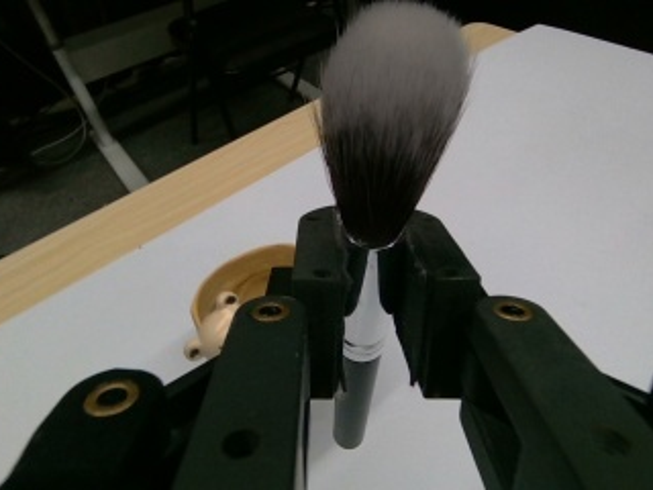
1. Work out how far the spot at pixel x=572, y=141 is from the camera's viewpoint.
Depth: 42.3 centimetres.
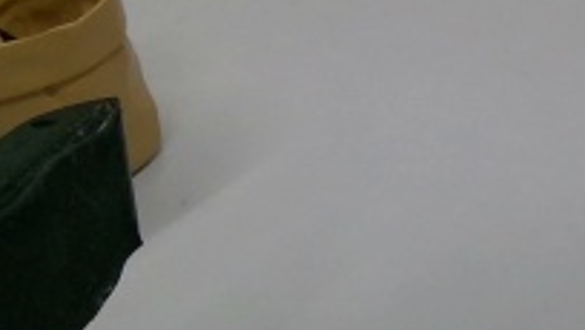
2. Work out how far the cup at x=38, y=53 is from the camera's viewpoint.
Depth: 21.6 centimetres.
